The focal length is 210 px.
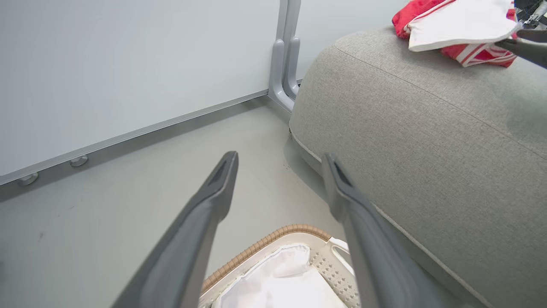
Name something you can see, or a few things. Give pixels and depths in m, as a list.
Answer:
- grey post (283, 64): 0.691 m

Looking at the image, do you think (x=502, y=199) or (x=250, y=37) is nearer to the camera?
(x=502, y=199)

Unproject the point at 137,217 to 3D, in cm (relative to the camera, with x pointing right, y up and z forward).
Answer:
(-30.6, -12.2, 45.0)

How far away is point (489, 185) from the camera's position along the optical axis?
0.260 meters

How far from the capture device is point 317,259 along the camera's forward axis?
361 mm

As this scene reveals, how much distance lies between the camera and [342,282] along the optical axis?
33.3cm

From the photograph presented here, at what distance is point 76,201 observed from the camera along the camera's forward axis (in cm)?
45.1

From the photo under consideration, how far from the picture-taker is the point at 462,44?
0.944ft

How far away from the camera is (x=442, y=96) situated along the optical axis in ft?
0.950

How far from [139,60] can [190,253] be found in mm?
508

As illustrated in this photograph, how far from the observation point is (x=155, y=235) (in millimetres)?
430

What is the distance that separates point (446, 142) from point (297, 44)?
54.7cm

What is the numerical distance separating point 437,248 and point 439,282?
0.341ft

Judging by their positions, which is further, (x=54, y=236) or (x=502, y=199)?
(x=54, y=236)

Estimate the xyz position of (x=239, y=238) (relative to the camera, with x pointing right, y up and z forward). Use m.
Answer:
(-0.078, -0.167, 0.454)

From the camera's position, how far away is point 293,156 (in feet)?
2.114

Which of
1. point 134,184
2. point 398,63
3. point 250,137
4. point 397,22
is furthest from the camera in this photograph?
point 250,137

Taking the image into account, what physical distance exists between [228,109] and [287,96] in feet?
0.725
